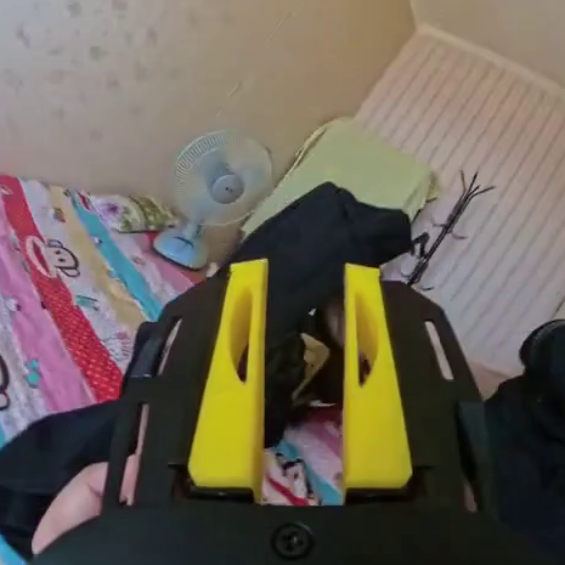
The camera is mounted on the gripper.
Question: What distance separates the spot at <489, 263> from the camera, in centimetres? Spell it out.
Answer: two hundred fifty-nine centimetres

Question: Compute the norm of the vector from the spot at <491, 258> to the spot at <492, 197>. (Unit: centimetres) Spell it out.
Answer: fifty-two centimetres

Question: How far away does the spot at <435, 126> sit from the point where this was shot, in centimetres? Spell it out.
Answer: two hundred sixty-eight centimetres

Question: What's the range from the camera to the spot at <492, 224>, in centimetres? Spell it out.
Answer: two hundred fifty-six centimetres

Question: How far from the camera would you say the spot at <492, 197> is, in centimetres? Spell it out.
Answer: two hundred fifty-five centimetres

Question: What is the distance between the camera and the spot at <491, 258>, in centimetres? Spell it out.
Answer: two hundred fifty-eight centimetres

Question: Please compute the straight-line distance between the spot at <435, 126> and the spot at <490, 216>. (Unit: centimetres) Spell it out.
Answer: ninety-three centimetres

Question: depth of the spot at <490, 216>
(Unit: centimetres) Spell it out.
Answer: two hundred fifty-six centimetres

